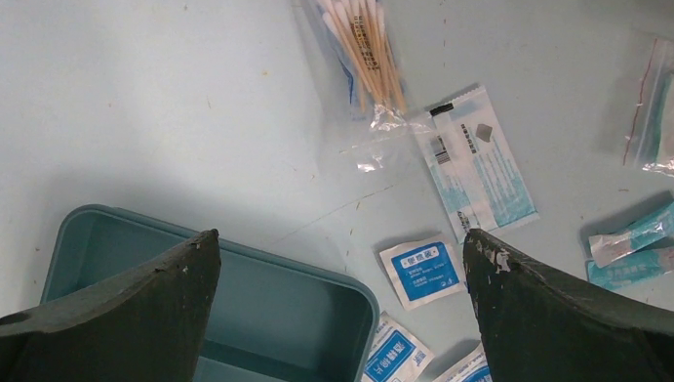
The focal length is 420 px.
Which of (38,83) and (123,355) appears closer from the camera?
(123,355)

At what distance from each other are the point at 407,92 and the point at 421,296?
14.5 cm

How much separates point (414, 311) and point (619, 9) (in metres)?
0.260

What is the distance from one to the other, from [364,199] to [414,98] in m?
0.079

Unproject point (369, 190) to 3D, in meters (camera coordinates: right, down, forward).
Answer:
(0.023, -0.001, 0.298)

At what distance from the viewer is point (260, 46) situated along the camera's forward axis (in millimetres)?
292

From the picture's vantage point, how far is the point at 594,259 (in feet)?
0.978

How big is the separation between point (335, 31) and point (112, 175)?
185 millimetres

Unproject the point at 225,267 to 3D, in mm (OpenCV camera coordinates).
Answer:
(-79, 54, 299)

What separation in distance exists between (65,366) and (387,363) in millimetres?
266

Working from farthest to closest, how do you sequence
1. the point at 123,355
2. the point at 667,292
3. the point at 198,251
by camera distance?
the point at 667,292, the point at 198,251, the point at 123,355

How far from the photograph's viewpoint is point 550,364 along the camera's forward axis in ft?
0.285

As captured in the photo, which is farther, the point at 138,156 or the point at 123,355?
the point at 138,156

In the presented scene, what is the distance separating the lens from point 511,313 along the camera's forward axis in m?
0.107

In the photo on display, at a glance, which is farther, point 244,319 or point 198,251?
point 244,319

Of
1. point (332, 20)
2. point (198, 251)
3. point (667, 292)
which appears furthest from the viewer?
point (667, 292)

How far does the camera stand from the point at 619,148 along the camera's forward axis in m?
0.296

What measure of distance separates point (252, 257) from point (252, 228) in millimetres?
31

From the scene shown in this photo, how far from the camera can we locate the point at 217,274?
0.483 feet

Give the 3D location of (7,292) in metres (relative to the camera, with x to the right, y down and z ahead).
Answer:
(-0.236, 0.073, 0.303)

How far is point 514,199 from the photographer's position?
29.8 centimetres

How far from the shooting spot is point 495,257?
118 mm

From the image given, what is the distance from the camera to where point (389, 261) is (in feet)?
0.978
